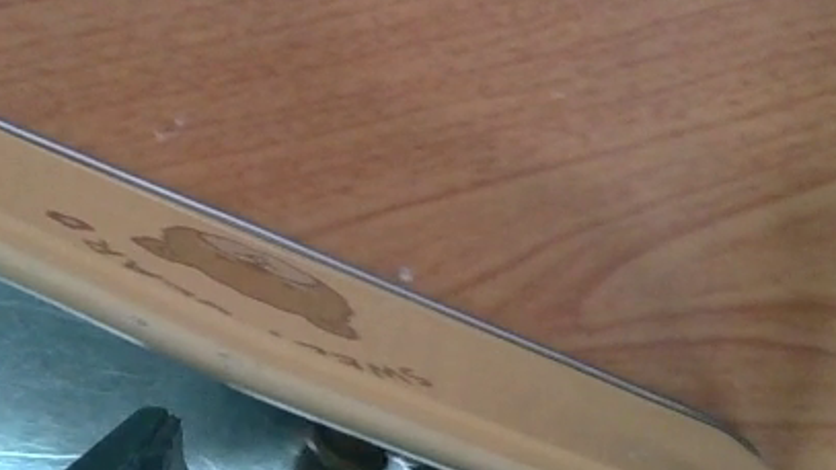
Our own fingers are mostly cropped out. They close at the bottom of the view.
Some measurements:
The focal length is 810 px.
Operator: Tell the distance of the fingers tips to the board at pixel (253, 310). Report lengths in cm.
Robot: The board at pixel (253, 310) is 3 cm away.
